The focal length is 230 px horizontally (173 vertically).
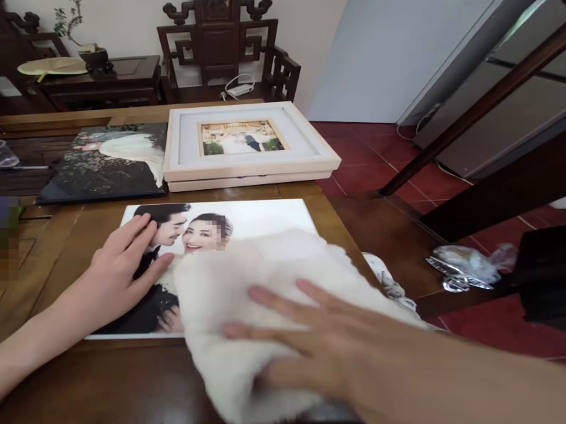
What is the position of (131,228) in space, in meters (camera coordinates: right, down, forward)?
(-0.179, 0.027, 0.239)

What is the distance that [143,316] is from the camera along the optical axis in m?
0.203

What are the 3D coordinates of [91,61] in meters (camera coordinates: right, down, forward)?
(-0.733, -0.797, 0.680)

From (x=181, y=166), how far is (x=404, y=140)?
2258 mm

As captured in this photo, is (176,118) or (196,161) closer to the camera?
(196,161)

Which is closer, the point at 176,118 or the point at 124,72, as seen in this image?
the point at 176,118

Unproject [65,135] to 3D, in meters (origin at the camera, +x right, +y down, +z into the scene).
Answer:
(-0.599, -0.286, 0.485)

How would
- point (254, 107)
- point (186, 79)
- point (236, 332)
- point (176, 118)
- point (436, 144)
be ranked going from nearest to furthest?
point (236, 332) → point (176, 118) → point (254, 107) → point (436, 144) → point (186, 79)

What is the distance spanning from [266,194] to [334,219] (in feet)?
0.347

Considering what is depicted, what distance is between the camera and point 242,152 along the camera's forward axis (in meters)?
0.368

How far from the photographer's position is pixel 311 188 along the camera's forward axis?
392mm

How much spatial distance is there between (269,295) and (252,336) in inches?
1.79

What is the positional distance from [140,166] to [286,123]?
11.43 inches

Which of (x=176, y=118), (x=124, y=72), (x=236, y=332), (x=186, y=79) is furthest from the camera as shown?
(x=186, y=79)

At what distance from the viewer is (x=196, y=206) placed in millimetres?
303

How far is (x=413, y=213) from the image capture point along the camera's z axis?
0.834 meters

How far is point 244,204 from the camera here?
320 mm

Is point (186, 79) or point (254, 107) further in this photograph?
point (186, 79)

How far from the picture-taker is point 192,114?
418mm

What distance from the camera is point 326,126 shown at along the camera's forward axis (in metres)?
2.082

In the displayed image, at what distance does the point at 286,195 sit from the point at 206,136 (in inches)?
8.00

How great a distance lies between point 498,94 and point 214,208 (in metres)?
0.599

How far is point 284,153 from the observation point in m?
0.371
